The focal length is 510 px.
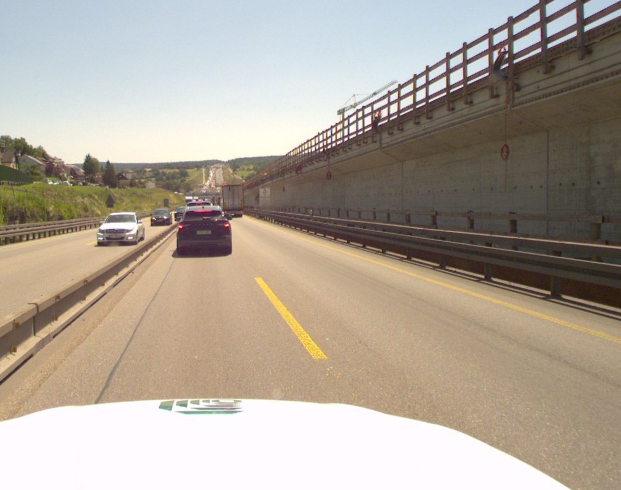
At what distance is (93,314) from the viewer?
7.02m

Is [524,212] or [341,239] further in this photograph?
[341,239]

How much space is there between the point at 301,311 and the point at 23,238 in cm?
2281

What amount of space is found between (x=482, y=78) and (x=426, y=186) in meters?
6.93

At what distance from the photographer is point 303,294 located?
903 centimetres

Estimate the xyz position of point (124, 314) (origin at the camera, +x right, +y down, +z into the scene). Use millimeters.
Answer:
(-2694, 1004, 7012)

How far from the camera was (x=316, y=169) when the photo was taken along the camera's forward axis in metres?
38.1

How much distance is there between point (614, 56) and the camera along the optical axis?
11.4 m

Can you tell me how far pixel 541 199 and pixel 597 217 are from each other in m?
4.17

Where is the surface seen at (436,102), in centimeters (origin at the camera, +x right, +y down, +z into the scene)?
(411, -493, 1886)

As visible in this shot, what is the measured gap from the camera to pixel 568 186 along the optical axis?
570 inches

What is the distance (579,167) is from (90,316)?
12202 mm

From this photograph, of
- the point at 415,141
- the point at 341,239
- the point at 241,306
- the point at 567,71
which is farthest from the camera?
the point at 341,239

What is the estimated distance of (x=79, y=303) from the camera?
7222 mm

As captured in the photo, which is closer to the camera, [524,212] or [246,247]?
[524,212]

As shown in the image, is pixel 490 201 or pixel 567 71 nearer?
pixel 567 71

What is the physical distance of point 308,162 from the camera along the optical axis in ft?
130

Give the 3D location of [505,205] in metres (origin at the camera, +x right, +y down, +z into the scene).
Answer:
(5.57, -1.26, 17.14)

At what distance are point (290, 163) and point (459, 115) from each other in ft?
105

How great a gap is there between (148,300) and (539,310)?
229 inches

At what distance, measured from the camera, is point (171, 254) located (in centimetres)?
1636

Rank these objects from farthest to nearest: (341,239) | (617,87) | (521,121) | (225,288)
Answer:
(341,239) → (521,121) → (617,87) → (225,288)

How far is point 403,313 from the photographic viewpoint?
298 inches
